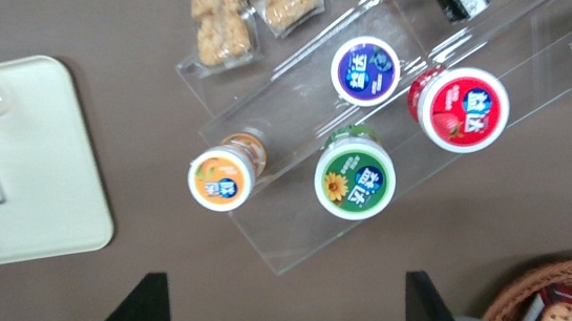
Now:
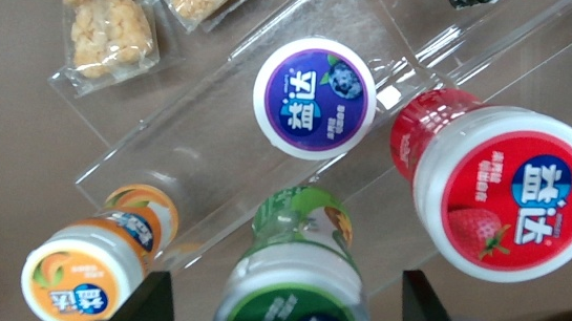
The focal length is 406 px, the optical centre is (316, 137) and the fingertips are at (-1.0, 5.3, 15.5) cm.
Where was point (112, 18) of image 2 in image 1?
[227, 26]
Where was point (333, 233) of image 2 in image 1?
[373, 142]
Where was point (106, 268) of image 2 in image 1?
[238, 168]
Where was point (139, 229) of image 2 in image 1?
[250, 154]
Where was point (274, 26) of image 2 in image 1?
[336, 32]
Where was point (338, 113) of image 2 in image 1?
[378, 79]
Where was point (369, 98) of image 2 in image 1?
[396, 70]
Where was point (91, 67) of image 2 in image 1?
[211, 58]
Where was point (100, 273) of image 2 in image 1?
[235, 171]
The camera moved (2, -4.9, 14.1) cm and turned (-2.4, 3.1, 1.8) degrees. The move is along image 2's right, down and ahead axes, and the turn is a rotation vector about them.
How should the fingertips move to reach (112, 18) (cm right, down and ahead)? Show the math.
Match in image 1: (227, 26)
Lens distortion: small
Without the rotation = (227, 26) rotated by (2.4, -3.1, -1.8) degrees = (199, 9)
Shift in x = 199 − 112 = 87 px
Pixels from centre = 199 − 316 = -117 px
Depth = (focal length × move right − pixels from centre × move ahead) / shift = (406 × 2 − (-117) × 14.1) / 87 = (812 − (-1649.7)) / 87 = 2461.7 / 87 = 28.3 cm
Right of the camera = (x − centre x) × depth / focal length = (112 − 316) × 28.3 / 406 = -14.2 cm
Down from the camera = (y − centre y) × depth / focal length = (18 − 137) × 28.3 / 406 = -8.3 cm
Offset = (right, down, depth) − fingertips = (-14.2, -8.3, 28.3) − (-1.0, 5.3, 15.5) = (-13.2, -13.6, 12.8) cm
Between the fingers? no
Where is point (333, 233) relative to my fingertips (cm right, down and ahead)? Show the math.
Match in image 1: (373, 142)
Lens distortion: small
Without the rotation = (373, 142) rotated by (2.4, -3.1, -1.8) degrees = (351, 124)
Shift in y = 124 − 233 = -109 px
Pixels from centre = 124 − 137 = -13 px
Depth = (focal length × move down − pixels from centre × move ahead) / shift = (406 × (-4.9) − (-13) × 14.1) / (-109) = (-1989.4 − (-183.3)) / (-109) = -1806.1 / (-109) = 16.6 cm
Right of the camera = (x − centre x) × depth / focal length = (333 − 316) × 16.6 / 406 = 0.7 cm
Down from the camera = (y − centre y) × depth / focal length = (233 − 137) × 16.6 / 406 = 3.9 cm
Offset = (right, down, depth) − fingertips = (0.7, 3.9, 16.6) − (-1.0, 5.3, 15.5) = (1.7, -1.4, 1.1) cm
Between the fingers? maybe
